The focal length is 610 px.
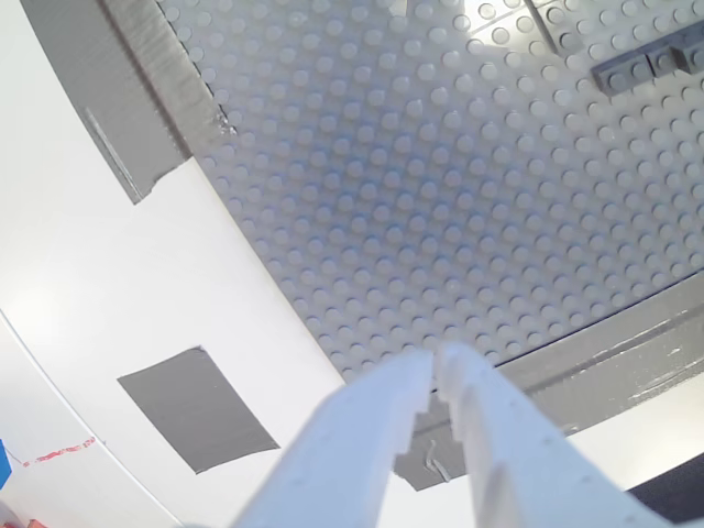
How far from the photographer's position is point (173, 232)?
0.197 meters

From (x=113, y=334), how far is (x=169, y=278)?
0.139ft

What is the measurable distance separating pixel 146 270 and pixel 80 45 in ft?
0.285

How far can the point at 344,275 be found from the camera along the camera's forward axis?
7.75 inches

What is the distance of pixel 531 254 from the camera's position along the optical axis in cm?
18.9

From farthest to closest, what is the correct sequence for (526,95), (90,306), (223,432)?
(223,432)
(90,306)
(526,95)

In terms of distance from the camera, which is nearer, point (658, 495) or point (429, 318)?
point (429, 318)

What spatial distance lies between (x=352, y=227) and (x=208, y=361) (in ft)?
0.271

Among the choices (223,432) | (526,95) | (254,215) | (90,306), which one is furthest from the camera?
(223,432)

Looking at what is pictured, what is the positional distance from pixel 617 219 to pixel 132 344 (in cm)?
18.7

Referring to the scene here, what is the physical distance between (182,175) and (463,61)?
9.7 centimetres

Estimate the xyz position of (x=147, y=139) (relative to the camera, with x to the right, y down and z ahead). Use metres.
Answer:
(-0.079, -0.034, 0.183)

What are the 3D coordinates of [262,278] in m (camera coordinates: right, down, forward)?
(-0.042, 0.013, 0.203)

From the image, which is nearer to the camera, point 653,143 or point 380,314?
point 653,143

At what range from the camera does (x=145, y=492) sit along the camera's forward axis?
259mm

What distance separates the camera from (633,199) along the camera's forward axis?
17.7 centimetres

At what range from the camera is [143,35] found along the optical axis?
0.166m

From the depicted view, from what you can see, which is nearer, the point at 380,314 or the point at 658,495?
the point at 380,314

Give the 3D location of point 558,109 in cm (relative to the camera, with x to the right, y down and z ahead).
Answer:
(5.1, -3.9, 16.9)

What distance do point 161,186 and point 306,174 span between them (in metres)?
0.052

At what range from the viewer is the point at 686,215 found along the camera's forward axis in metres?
0.178

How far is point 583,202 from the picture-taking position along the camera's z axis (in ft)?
0.588

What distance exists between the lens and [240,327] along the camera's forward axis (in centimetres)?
21.2
